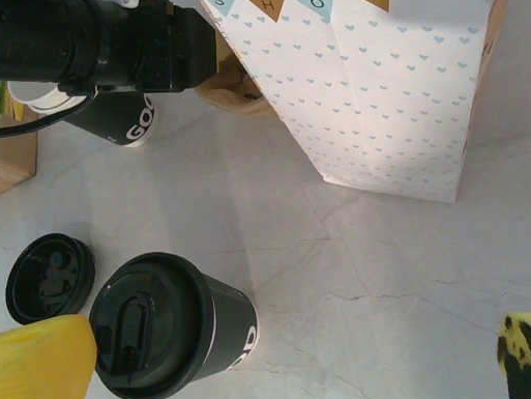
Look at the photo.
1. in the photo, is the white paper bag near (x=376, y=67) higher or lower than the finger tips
Higher
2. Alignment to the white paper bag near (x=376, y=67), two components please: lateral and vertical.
Right by 3.6 cm / up by 3.9 cm
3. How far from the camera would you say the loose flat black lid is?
41.8 cm
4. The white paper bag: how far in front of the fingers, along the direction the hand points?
11.3 cm
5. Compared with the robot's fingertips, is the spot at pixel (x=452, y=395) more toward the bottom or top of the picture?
Bottom
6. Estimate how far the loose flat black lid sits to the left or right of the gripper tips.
Left by 24.9 cm
